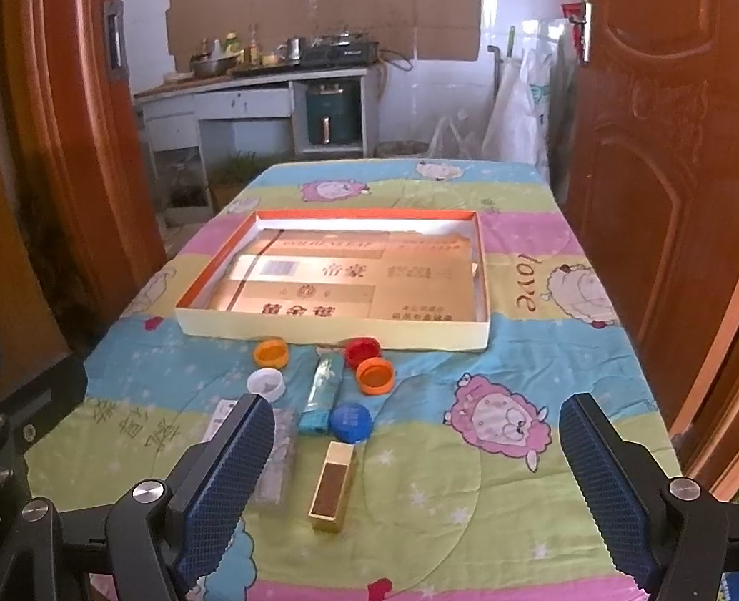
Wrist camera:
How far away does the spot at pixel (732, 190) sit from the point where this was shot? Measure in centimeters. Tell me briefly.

The spot at pixel (732, 190) sits 45.7 cm from the camera.

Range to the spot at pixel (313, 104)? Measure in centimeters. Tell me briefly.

The range from the camera to the spot at pixel (313, 104) is 187.0 cm.

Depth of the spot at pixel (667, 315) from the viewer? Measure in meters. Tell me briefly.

Seen from the camera, the spot at pixel (667, 315) lies at a depth of 0.675 m.

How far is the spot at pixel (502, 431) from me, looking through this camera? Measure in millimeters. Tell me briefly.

The depth of the spot at pixel (502, 431) is 300 mm.

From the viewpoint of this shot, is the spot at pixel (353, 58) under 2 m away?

yes

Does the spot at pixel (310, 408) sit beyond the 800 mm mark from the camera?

no

